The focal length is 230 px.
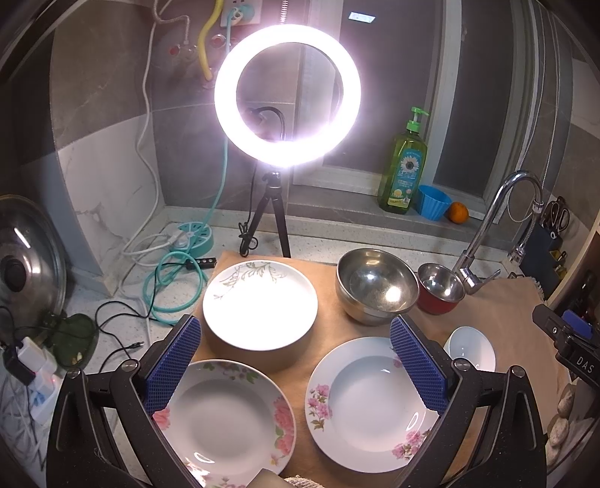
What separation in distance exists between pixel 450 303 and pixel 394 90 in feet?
1.77

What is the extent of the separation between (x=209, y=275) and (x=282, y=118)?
0.34 m

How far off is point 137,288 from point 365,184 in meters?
0.64

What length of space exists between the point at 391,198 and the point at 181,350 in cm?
56.9

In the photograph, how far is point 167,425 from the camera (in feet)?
0.59

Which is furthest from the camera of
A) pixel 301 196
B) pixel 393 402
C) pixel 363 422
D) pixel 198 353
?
pixel 301 196

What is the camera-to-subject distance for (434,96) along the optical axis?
1.538 ft

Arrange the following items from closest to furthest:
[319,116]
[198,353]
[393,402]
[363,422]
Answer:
[363,422], [393,402], [198,353], [319,116]

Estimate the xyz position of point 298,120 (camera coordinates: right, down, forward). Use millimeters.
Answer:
(-2, -276, 465)

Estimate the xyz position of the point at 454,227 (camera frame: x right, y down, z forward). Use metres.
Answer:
(0.457, -0.052, 0.572)

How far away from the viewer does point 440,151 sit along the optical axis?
0.56m

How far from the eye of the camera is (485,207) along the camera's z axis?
658 mm

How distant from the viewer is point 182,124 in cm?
44.7

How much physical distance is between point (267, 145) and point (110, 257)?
1.308ft

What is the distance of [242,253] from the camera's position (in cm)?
47.0

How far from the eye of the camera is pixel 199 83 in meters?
0.39

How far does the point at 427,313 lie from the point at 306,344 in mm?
241

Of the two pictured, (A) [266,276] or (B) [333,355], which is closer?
(B) [333,355]

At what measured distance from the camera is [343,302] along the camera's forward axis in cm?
34.2

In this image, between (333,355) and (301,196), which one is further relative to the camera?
(301,196)

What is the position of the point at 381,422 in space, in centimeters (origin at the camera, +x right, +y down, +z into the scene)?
(10.8, 23.2, 22.3)

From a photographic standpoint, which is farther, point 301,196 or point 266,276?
point 301,196

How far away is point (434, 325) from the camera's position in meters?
0.36
